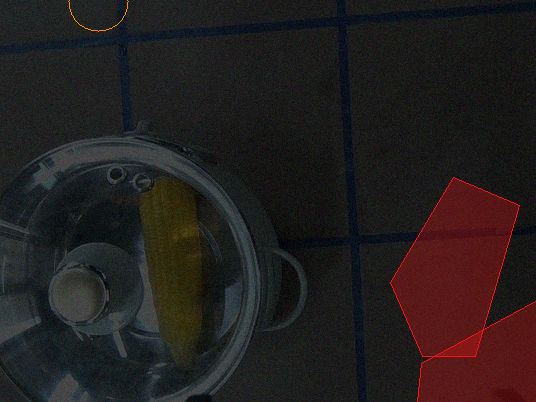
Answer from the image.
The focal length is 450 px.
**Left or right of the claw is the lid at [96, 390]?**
Left.

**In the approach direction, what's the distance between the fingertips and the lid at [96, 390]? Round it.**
23 cm.

